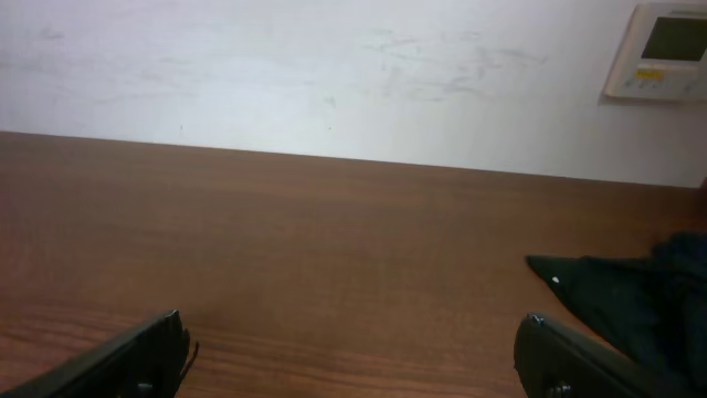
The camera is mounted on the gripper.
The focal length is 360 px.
[request] How far is pixel <132, 80> from me, looking through this camera?
[reply] 59.5 centimeters.
[request] How far is pixel <112, 210> from me, looking through this camera?
[reply] 45.3 centimeters.
[request] How far is pixel <662, 159> from me, looking through this camera?
[reply] 58.4 centimeters.
[request] How far is pixel <130, 76> from me, looking through this camera?
[reply] 59.2 centimeters.
[request] How far is pixel <64, 174> from me, looking through this camera?
[reply] 53.4 centimeters.
[request] How far is pixel <134, 88> from me, looking through this camera?
[reply] 60.2 centimeters.
[request] How far does pixel <499, 323> lie from the point of view of this shot?
[reply] 32.4 centimeters.
